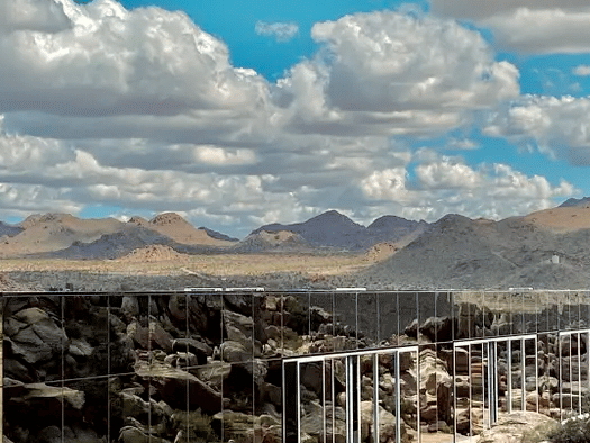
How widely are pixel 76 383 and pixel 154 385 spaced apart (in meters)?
1.92

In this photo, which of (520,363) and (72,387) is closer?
(72,387)

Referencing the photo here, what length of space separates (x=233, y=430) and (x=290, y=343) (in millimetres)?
2511

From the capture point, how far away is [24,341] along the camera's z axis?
14707 millimetres

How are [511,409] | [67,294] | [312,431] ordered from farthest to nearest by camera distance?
[511,409], [312,431], [67,294]

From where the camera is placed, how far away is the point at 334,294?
22.9 meters

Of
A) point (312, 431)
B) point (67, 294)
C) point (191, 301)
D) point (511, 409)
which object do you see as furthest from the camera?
point (511, 409)

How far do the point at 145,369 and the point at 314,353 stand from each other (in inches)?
222

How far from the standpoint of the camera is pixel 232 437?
19243 mm

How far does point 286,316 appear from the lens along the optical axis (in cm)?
2117

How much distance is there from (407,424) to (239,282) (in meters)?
42.8

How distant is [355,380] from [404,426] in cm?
271

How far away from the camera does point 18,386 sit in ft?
48.1

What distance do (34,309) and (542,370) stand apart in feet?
73.3

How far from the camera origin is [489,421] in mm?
29991

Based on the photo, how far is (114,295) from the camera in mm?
16276

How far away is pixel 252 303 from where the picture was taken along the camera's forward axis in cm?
1990

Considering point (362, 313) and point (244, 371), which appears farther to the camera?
point (362, 313)

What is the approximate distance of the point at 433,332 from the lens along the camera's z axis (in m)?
27.4

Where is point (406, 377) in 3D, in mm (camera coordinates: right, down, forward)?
(2417, 3395, 26192)

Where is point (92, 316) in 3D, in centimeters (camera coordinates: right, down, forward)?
(-267, 126, 1579)

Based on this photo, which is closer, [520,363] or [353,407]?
[353,407]

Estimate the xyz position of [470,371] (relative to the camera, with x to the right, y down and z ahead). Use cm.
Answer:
(426, 366, 2932)
